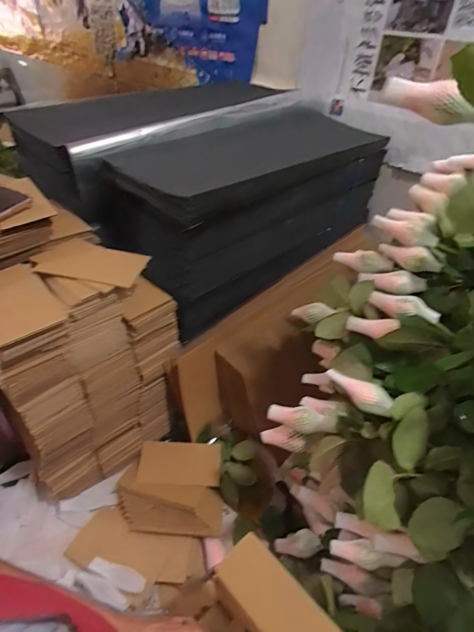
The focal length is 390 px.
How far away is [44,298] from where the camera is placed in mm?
486

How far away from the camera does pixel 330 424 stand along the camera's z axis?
1.489 feet

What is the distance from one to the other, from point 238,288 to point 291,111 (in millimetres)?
448

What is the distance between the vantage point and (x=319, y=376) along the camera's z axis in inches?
20.48

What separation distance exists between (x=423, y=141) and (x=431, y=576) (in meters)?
0.772

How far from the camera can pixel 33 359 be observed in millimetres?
466

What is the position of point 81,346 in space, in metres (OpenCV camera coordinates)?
(-0.206, 0.041, 0.508)

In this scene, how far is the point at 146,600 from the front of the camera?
21.40 inches

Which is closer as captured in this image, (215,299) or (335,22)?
(215,299)

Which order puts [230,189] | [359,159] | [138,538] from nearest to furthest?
1. [230,189]
2. [138,538]
3. [359,159]

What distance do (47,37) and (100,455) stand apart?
1.780m

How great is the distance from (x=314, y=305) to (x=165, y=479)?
37.7 centimetres

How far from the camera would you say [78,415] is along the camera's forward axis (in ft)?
1.800

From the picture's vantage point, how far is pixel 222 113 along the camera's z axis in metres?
0.753

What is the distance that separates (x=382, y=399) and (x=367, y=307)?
0.121m

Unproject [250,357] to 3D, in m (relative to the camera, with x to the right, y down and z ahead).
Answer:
(0.023, 0.071, 0.655)

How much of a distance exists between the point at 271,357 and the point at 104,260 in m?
0.309

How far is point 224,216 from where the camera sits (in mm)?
552

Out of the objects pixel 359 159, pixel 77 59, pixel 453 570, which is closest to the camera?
pixel 453 570

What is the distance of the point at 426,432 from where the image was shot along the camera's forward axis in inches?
16.16

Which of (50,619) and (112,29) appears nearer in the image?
(50,619)

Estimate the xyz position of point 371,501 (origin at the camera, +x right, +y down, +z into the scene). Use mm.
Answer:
(117, 162, 339)

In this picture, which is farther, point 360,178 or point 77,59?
point 77,59
